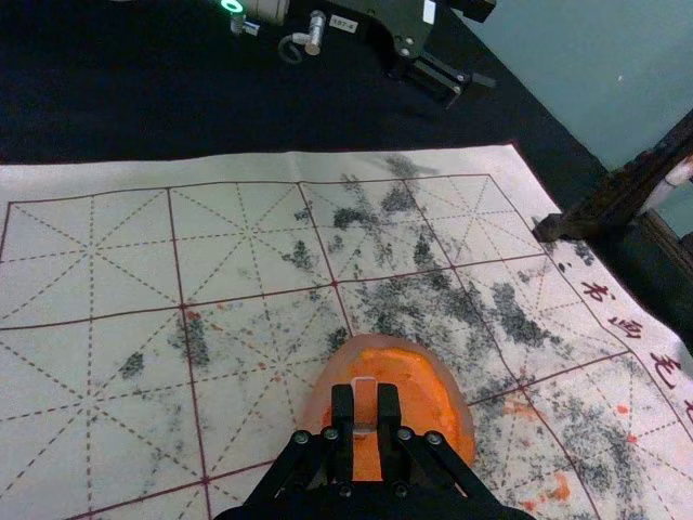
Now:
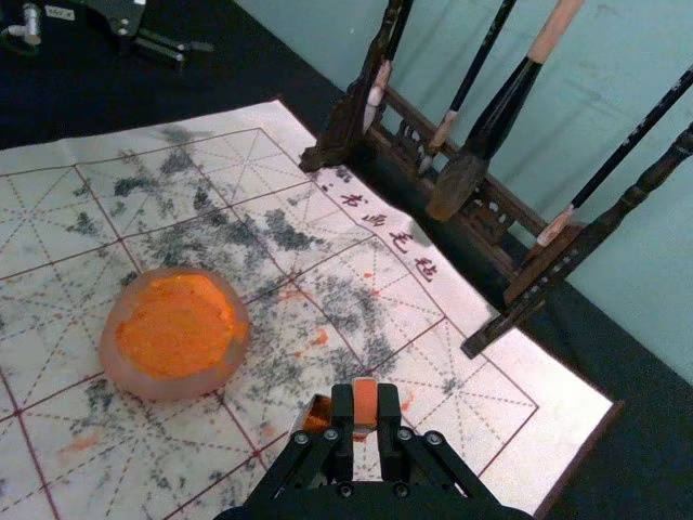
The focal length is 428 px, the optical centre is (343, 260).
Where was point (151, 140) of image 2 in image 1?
[374, 167]
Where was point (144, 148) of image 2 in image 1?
[367, 176]
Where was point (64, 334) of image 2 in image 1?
[265, 391]
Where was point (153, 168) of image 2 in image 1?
[374, 201]
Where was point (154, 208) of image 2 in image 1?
[371, 251]
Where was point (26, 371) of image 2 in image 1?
[221, 428]
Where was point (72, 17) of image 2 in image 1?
[353, 30]
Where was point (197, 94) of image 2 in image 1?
[426, 124]
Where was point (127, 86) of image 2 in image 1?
[357, 103]
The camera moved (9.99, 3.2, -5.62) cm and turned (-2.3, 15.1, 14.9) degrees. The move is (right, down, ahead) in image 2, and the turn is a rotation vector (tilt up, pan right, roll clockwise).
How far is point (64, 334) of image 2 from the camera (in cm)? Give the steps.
Match in image 1: (265, 391)
Lens distortion: small
Corrected for the turn = (265, 391) rotated by (2.3, -15.1, -14.9) degrees = (181, 413)
Parallax in x = 181 − 64 = 117 px
Pixels from centre = 181 − 343 = -162 px
Depth = (focal length × move right − pixels from centre × move ahead) / parallax = (428 × 9.99 − (-162) × (-5.62)) / 117 = (4275.72 − 910.44) / 117 = 3365.28 / 117 = 28.8 cm
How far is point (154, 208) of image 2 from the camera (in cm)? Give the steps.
Match in image 1: (371, 251)
Lens distortion: small
Corrected for the turn = (371, 251) rotated by (2.3, -15.1, -14.9) degrees = (253, 241)
Parallax in x = 253 − 154 = 99 px
Pixels from centre = 253 − 343 = -90 px
Depth = (focal length × move right − pixels from centre × move ahead) / parallax = (428 × 9.99 − (-90) × (-5.62)) / 99 = (4275.72 − 505.8) / 99 = 3769.92 / 99 = 38.1 cm
